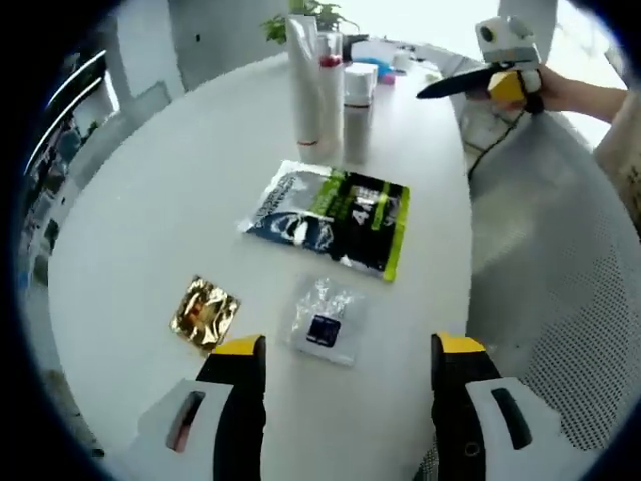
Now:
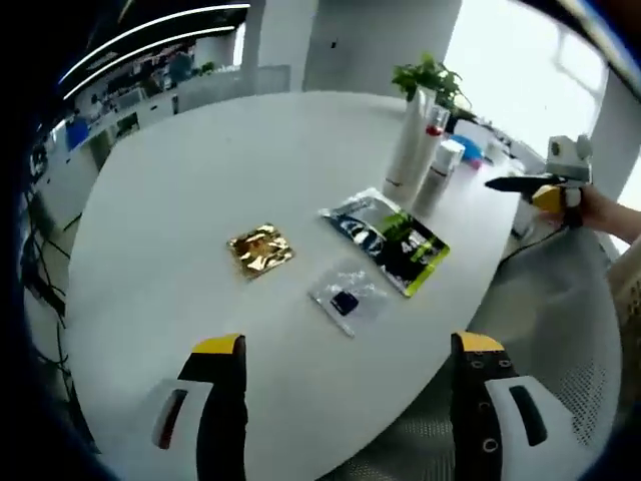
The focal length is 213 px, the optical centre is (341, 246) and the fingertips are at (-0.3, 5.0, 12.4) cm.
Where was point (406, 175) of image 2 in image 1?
[319, 127]
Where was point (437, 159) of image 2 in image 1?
[348, 92]
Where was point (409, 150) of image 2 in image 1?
[309, 97]
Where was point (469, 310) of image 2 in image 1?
[463, 250]
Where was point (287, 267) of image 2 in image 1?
[240, 320]
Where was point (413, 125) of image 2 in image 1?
[301, 66]
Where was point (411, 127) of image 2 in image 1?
[300, 70]
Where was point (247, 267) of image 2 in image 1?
[203, 344]
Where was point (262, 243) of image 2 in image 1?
[201, 306]
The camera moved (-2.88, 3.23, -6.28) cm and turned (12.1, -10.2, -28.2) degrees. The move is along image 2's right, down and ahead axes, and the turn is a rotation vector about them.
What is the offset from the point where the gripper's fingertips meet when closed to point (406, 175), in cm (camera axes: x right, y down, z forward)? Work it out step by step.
Match in image 1: (319, 127)
Lens distortion: too large to triangulate
Depth ≈ 30.5 cm
Right of the camera ≈ 10.0 cm
Down from the camera ≈ -10.9 cm
From the fingertips = (right, down, depth) - fingertips = (10.0, -10.9, 30.5) - (-0.3, 5.0, 12.4) = (10.3, -15.9, 18.1) cm
Between the fingers? no
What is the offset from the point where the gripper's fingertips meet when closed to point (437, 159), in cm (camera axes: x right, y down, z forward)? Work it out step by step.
Match in image 1: (348, 92)
Lens distortion: too large to triangulate
Depth ≈ 26.0 cm
Right of the camera ≈ 13.5 cm
Down from the camera ≈ -12.2 cm
From the fingertips = (right, down, depth) - fingertips = (13.5, -12.2, 26.0) - (-0.3, 5.0, 12.4) = (13.8, -17.2, 13.6) cm
Between the fingers? no
